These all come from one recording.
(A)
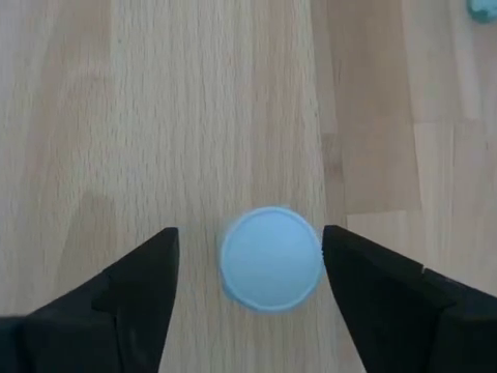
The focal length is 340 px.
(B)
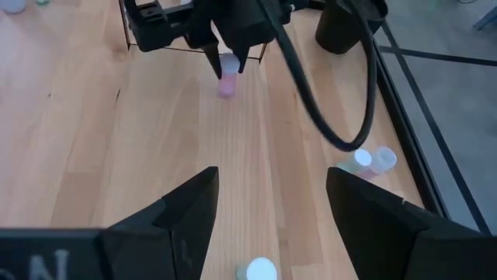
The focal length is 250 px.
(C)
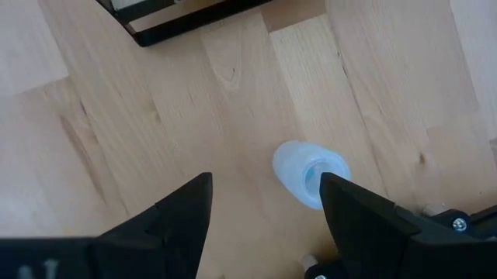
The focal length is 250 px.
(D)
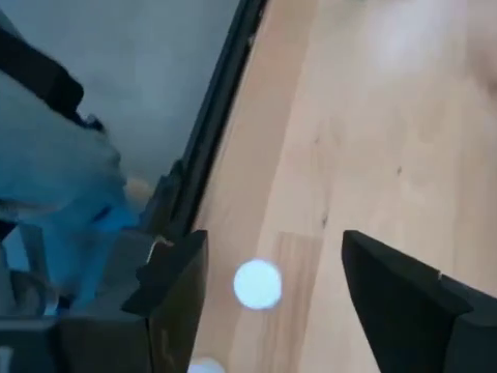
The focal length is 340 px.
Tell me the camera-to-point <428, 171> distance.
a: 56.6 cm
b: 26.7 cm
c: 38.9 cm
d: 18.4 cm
b
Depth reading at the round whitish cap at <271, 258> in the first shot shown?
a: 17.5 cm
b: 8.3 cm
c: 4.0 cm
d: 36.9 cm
b
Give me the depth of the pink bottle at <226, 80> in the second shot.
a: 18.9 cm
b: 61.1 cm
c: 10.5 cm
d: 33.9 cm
d
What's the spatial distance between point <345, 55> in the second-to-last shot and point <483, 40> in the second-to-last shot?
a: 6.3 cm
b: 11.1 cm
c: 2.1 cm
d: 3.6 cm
b
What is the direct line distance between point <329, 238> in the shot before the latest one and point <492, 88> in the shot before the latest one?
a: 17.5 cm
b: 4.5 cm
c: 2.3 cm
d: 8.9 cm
a
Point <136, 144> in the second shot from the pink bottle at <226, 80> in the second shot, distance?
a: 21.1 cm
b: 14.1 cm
b
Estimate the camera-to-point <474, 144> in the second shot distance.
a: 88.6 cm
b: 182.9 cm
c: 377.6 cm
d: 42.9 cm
b
